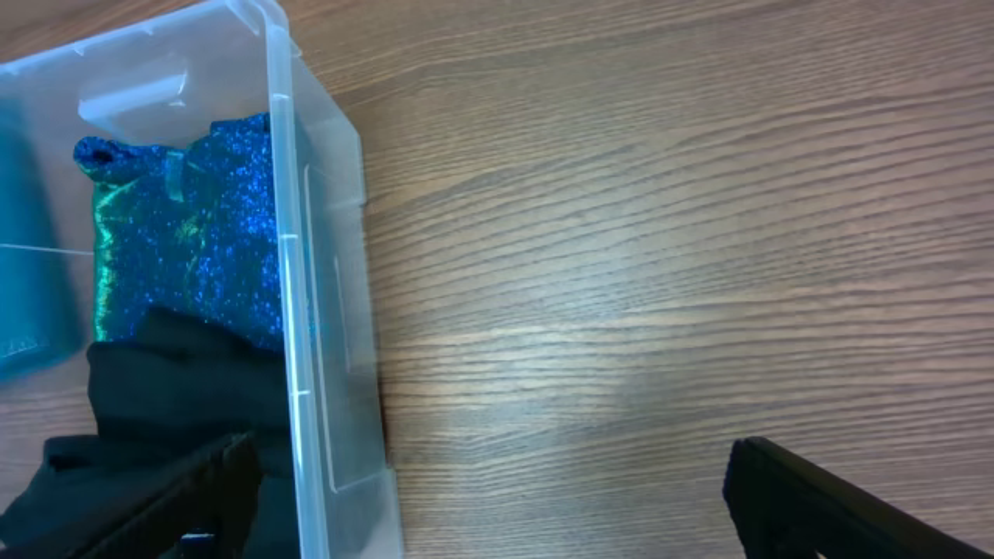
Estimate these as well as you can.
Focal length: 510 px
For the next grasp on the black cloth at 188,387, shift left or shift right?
left
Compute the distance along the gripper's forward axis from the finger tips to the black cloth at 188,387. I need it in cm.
20.6
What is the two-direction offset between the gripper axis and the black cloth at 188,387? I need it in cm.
left: 20.9, then down: 13.9
